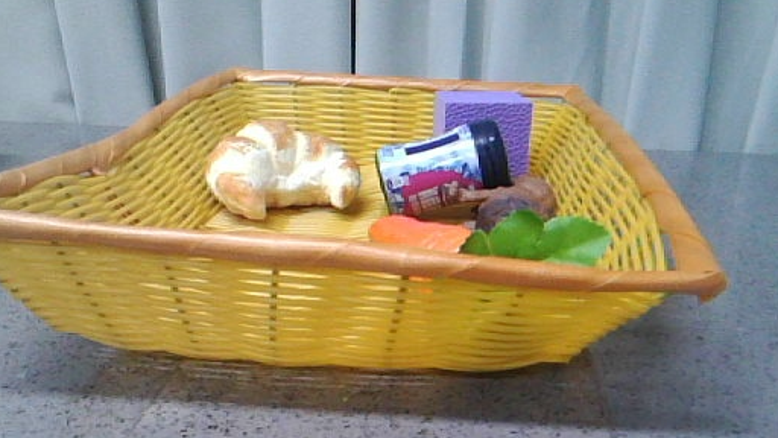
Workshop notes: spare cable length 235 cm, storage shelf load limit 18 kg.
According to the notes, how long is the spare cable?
The spare cable is 235 cm long.
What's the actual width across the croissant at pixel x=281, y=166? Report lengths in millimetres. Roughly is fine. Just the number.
57
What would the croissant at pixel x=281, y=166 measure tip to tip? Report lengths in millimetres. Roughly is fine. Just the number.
95
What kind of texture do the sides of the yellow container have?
A woven wicker-like texture
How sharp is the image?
The image is a little soft and grainy, but the main objects are still easy to make out.
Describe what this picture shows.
A yellow basket on a grey speckled surface holds a croissant, a black-capped container, a purple block, a carrot-like orange item, green leaves and some brown objects, with pale curtains behind it.
